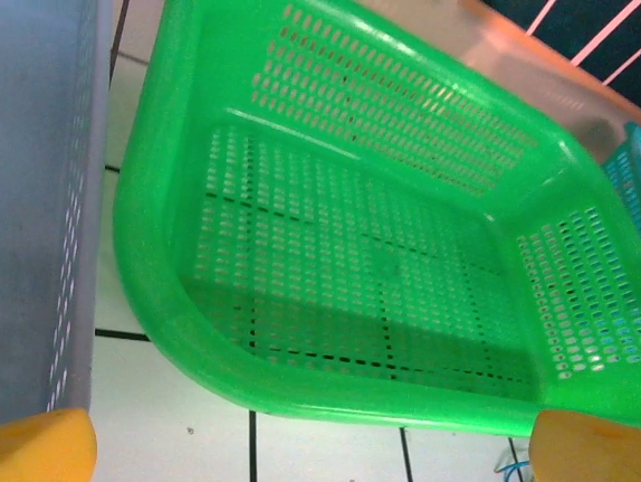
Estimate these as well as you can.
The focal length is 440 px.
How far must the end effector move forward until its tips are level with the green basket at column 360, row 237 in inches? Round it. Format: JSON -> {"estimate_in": 9}
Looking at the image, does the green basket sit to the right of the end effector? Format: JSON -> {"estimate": true}
